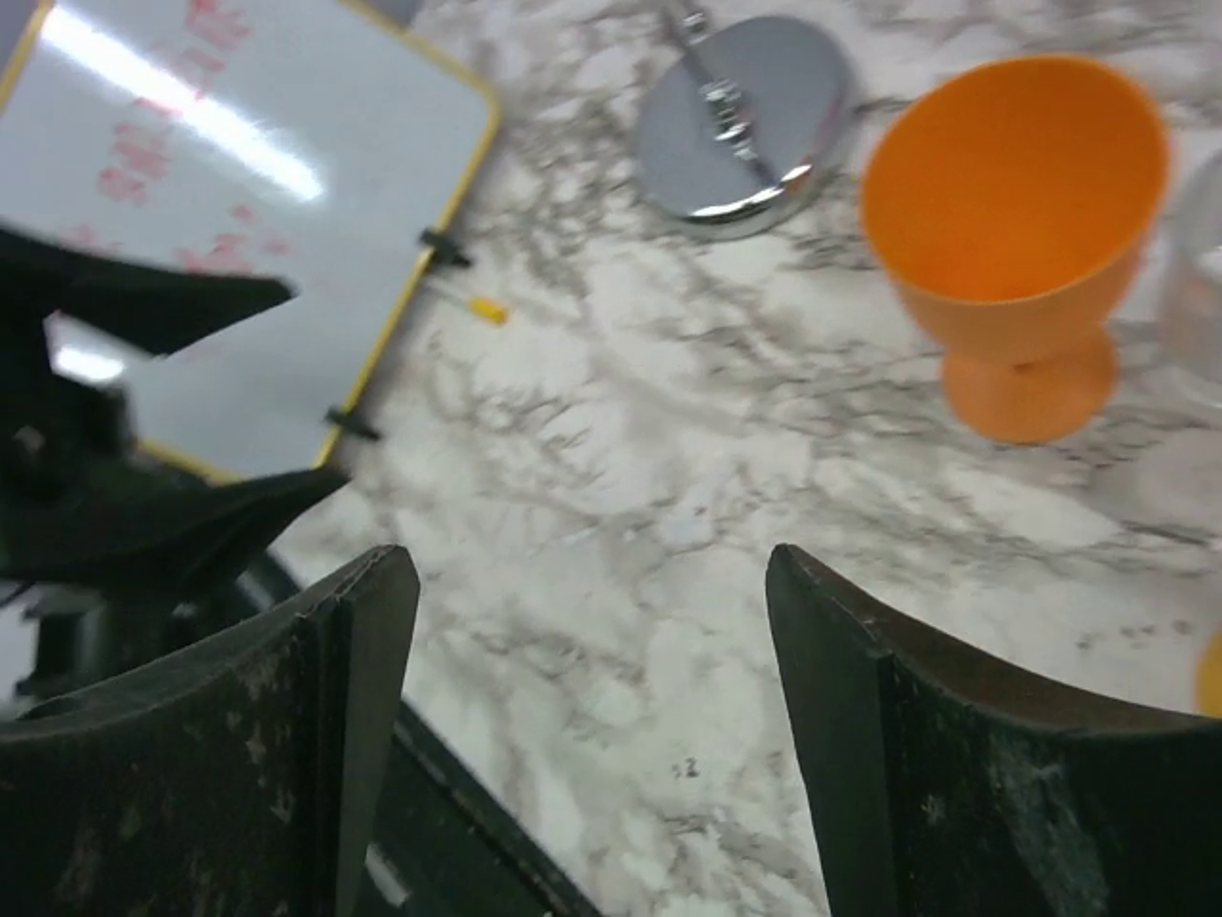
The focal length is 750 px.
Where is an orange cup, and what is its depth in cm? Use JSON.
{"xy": [1012, 191], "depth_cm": 26.6}
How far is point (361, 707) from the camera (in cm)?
11.6
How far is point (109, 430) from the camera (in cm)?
31.5
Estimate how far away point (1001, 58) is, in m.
0.40
